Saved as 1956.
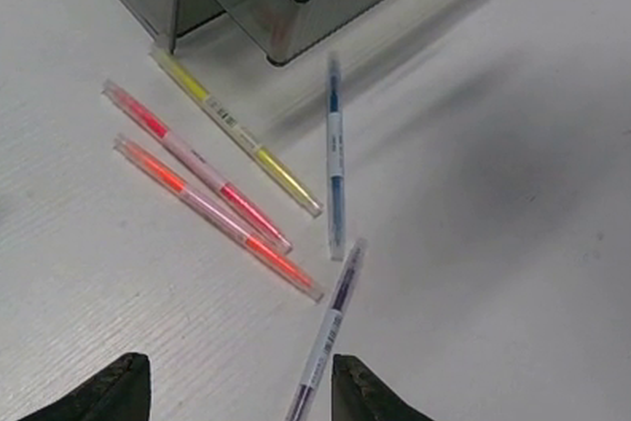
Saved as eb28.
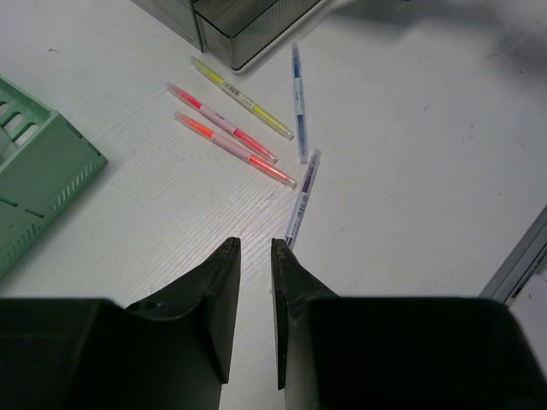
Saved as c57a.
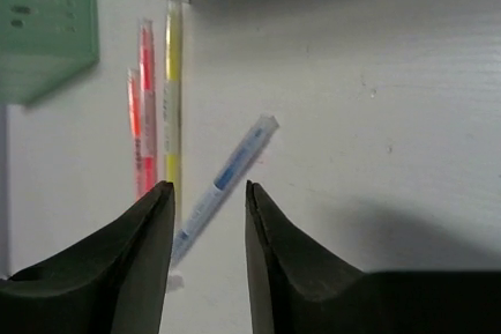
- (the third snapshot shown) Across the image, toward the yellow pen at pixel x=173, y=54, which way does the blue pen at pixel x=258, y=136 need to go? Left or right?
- Left
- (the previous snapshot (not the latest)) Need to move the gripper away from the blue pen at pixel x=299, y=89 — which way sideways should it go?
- Left
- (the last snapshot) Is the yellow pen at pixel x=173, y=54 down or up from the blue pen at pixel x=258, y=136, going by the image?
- Up
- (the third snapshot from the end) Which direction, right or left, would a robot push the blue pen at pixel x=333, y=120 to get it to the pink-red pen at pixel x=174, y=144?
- Left
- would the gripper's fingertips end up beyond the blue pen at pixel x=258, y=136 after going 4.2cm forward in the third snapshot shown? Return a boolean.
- False
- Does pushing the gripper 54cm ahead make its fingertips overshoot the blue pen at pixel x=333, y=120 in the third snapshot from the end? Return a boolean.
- True
